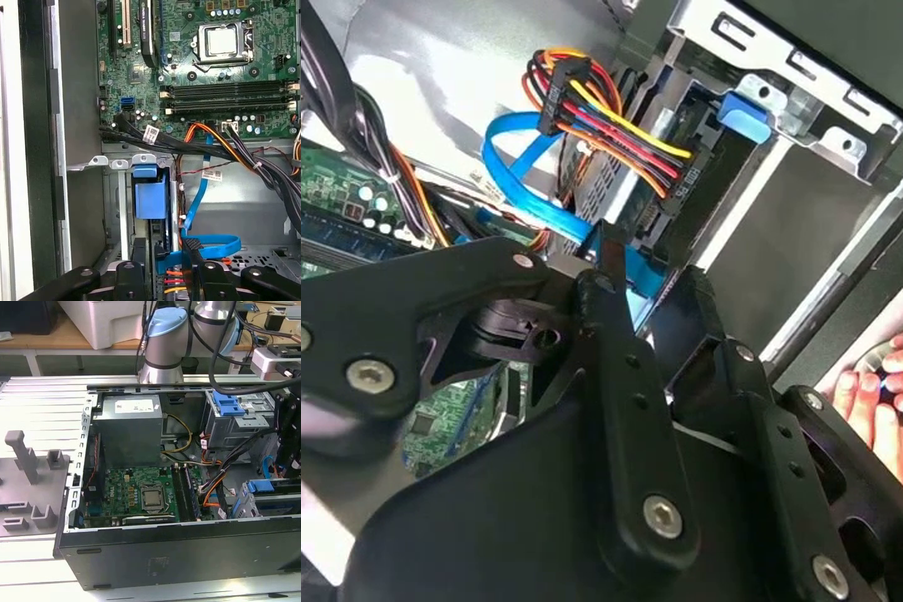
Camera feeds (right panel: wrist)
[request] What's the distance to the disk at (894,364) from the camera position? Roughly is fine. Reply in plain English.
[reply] Somewhere near 16 in.
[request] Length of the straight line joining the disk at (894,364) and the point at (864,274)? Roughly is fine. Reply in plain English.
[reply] The distance is about 11 in.
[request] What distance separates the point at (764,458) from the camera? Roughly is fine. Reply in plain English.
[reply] Estimated at 3 in.
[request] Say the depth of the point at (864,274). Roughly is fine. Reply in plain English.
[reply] Estimated at 7 in.
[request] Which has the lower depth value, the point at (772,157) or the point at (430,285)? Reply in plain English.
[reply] The point at (430,285).
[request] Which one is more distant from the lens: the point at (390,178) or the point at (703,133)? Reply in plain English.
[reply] The point at (390,178) is further away.
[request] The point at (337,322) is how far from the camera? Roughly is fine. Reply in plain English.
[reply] Close to 3 in.
